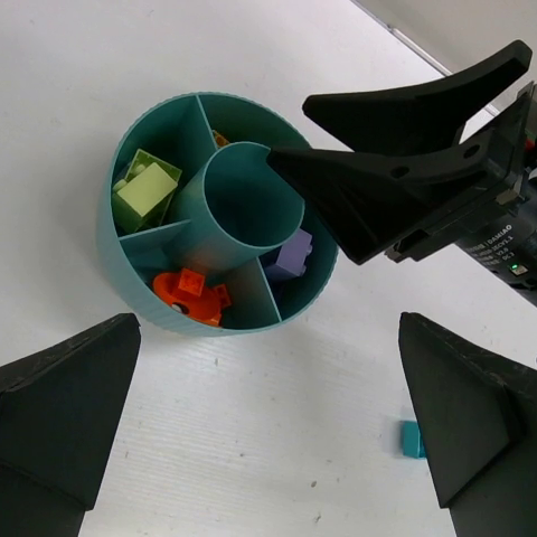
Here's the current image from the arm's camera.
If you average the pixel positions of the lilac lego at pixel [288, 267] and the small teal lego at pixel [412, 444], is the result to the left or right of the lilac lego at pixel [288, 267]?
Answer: right
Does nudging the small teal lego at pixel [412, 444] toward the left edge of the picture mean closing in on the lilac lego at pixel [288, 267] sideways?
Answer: yes
